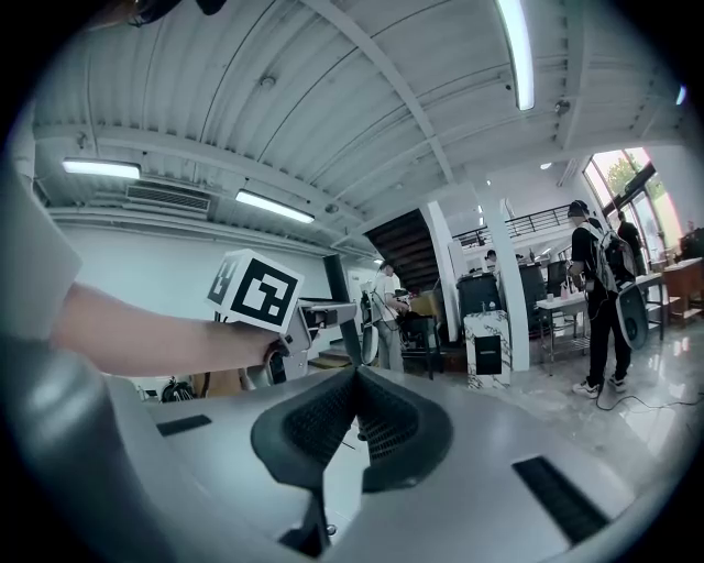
Give me the depth of pixel (470, 350).

2.18 metres

how far away is pixel (228, 188) from the camera in this shot

2.84 metres

Can you see whether pixel (372, 131) or pixel (463, 352) is farther from the camera?

pixel (463, 352)

Depth reading at pixel (278, 146)?

2.31 metres

Please report the distance between the lens and pixel (389, 350).

2.80 metres

Let me check the distance from pixel (373, 141) to pixel (463, 352).

4.35 metres

